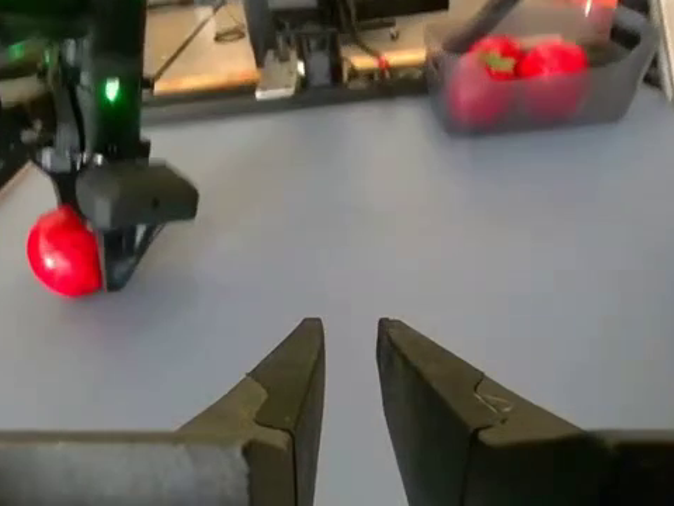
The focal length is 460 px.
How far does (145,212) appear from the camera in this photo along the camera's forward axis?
0.247 metres

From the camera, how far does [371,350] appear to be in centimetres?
27.8

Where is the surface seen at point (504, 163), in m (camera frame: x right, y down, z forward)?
(0.154, -0.082, 0.429)

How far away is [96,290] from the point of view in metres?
0.316

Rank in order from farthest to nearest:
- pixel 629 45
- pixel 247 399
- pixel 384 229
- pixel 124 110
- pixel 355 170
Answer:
pixel 629 45
pixel 355 170
pixel 384 229
pixel 124 110
pixel 247 399

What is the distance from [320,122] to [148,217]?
323mm

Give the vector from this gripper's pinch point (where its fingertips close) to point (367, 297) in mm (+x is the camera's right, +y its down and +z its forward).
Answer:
(17, 10, 203)

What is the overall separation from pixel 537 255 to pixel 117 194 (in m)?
0.278

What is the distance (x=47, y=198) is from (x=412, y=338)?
0.486m

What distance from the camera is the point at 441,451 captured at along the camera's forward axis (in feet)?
0.218

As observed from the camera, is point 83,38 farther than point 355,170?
No

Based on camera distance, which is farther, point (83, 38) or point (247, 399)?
point (83, 38)

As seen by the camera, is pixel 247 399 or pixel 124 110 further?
pixel 124 110

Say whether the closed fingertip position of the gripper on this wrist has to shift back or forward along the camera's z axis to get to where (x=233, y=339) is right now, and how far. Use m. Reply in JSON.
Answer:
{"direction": "forward", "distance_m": 0.183}

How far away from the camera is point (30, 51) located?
0.794 ft

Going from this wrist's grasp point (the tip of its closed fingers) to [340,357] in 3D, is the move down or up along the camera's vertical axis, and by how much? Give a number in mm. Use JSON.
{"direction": "down", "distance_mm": 43}

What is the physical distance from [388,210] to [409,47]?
1.117 ft

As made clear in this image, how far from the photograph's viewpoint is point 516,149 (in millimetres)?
446

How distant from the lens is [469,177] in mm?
415

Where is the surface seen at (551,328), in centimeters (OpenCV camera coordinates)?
(12.9, 4.5, 28.1)

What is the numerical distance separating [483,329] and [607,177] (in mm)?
210

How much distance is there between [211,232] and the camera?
384 mm

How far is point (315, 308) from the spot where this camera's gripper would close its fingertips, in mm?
200

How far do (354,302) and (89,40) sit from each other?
223mm

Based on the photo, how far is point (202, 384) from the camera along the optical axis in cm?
26.7

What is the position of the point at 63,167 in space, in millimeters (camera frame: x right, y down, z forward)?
(-172, -54, 275)

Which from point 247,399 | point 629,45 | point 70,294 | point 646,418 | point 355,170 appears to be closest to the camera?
point 247,399
